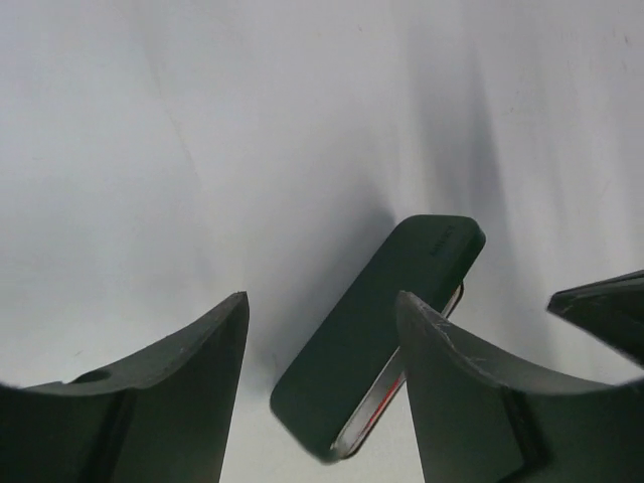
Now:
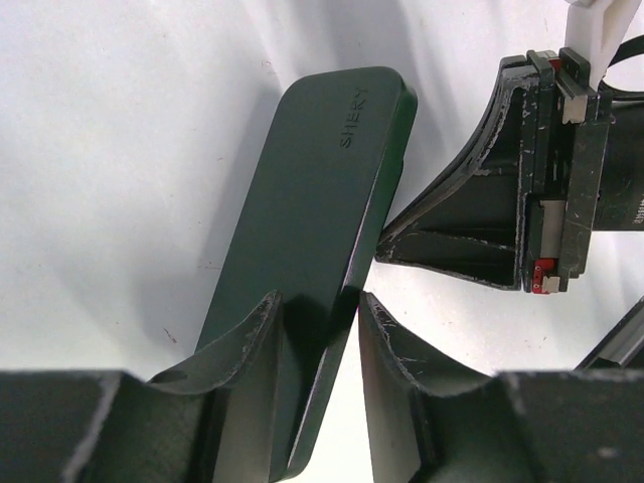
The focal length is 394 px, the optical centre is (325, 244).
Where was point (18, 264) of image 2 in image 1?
[215, 276]
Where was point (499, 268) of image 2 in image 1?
moved
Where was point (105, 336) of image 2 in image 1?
hidden
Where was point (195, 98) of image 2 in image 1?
[343, 205]
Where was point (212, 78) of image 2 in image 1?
[356, 196]
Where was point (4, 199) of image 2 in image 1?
[223, 236]
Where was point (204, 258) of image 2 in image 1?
[318, 307]
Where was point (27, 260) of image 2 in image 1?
[220, 276]
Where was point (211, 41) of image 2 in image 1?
[361, 175]
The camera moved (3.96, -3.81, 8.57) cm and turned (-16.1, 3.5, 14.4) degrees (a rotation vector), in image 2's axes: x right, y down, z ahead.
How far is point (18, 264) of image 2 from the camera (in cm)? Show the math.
In image 1: (215, 276)
Lens distortion: small
Without the rotation = (215, 276) rotated by (16.1, -3.5, -14.4) degrees = (186, 195)
Shift in x = 186 - 18 = 168 px
Pixels from centre = 186 - 325 = -139 px
Depth = (focal length * move right - pixels from centre * move ahead) / shift = (394 * 3.96 - (-139) * 8.57) / 168 = (1560.24 - (-1191.23)) / 168 = 2751.47 / 168 = 16.4 cm
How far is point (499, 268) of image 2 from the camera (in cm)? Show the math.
In image 1: it moved, so can't triangulate
Depth by eye ~ 19.9 cm
